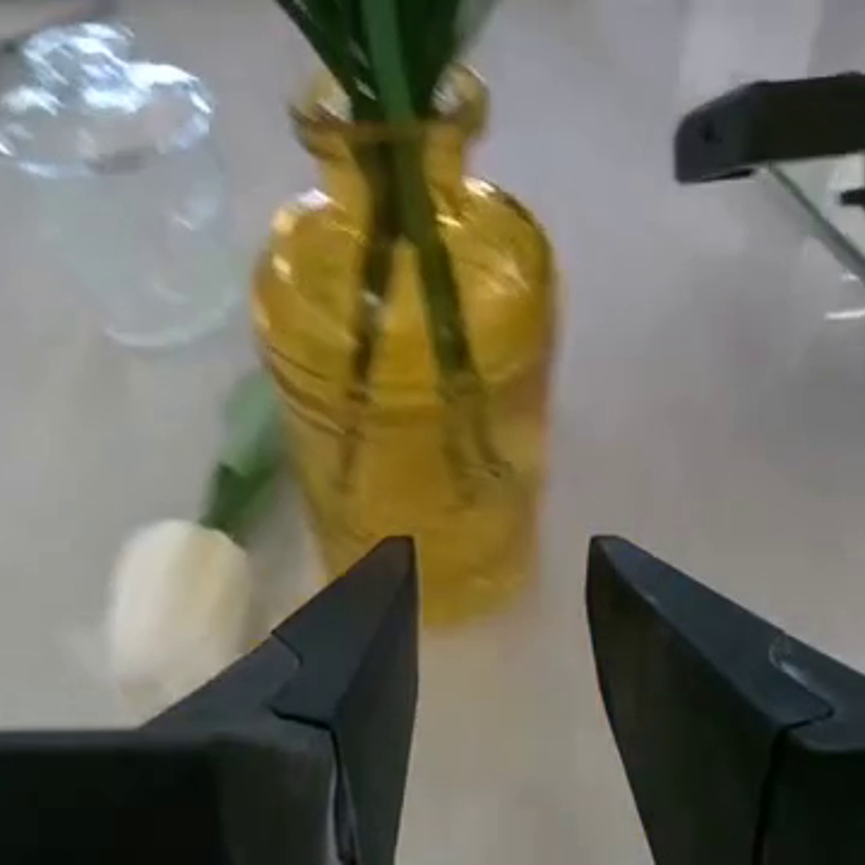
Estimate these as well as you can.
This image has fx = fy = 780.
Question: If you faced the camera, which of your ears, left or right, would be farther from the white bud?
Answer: left

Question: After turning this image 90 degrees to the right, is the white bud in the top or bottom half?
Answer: top

